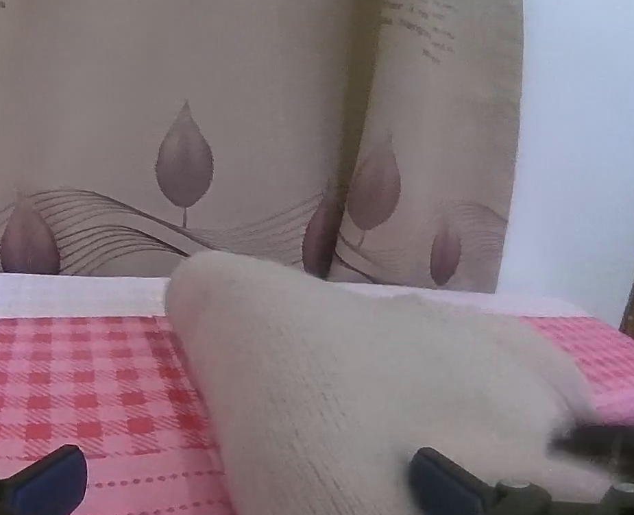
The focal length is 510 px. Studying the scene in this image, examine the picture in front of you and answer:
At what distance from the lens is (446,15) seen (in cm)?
49.3

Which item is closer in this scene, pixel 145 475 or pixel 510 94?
pixel 145 475

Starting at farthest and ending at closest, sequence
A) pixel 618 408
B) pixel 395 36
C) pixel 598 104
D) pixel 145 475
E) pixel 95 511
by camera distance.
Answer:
pixel 598 104, pixel 395 36, pixel 618 408, pixel 145 475, pixel 95 511

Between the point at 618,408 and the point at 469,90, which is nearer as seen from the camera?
the point at 618,408

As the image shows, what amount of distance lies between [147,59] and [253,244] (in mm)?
203

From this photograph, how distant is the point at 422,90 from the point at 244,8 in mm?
187

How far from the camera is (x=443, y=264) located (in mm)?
602

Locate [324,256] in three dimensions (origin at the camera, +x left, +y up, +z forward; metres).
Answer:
(-0.008, 0.001, 0.532)

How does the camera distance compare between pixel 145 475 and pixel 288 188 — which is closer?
pixel 145 475

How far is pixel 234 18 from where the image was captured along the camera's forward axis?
43.1 centimetres

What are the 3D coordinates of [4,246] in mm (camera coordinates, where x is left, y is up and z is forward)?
(273, 17, 394)

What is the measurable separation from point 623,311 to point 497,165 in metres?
0.464

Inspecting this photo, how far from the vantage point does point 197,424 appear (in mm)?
249

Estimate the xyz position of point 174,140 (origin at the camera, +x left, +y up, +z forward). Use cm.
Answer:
(12.4, 10.8, 44.0)

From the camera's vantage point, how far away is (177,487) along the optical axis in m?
0.200

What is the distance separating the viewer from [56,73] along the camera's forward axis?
37.8cm

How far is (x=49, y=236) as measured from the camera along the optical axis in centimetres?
41.2

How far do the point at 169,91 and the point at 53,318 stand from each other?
0.221 m

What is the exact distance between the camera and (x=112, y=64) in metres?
0.397

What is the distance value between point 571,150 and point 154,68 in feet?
1.810

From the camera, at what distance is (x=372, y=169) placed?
0.481 meters

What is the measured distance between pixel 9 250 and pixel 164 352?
0.662 ft

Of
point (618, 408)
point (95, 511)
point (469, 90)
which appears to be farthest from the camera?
point (469, 90)
